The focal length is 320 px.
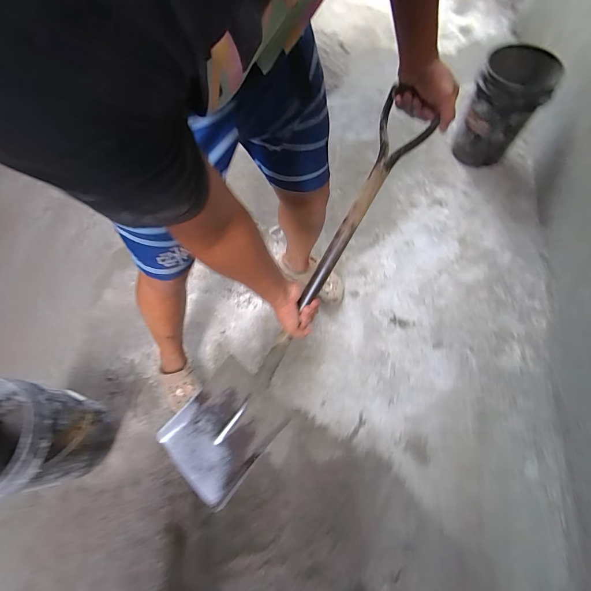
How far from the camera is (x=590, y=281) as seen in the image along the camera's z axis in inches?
41.11

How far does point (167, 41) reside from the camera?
0.18 m

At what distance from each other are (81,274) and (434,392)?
57.31 inches

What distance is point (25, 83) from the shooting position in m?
0.14

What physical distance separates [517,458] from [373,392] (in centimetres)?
48.6

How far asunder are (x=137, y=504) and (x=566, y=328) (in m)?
1.46

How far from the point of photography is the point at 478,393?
3.601 ft

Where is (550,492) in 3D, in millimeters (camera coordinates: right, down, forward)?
(776, 599, 978)

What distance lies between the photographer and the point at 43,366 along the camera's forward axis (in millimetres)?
1190

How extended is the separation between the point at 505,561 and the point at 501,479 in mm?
209

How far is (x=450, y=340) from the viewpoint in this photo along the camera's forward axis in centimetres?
117.2

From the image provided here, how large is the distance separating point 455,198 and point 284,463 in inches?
50.04

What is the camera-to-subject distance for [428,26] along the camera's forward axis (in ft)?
1.67

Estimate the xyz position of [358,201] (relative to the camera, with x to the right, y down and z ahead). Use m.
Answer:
(0.126, -0.189, 0.649)

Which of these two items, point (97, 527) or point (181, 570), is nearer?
point (181, 570)

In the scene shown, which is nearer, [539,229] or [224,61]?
[224,61]

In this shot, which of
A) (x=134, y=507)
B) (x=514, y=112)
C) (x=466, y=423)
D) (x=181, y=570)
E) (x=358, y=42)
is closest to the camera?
(x=181, y=570)

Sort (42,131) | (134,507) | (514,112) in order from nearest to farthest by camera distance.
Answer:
(42,131), (134,507), (514,112)

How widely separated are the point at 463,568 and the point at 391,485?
258 millimetres

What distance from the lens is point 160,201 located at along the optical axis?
0.889 ft

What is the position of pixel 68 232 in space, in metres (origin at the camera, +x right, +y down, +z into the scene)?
(-1.018, -0.283, 1.442)

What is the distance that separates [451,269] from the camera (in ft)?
4.20
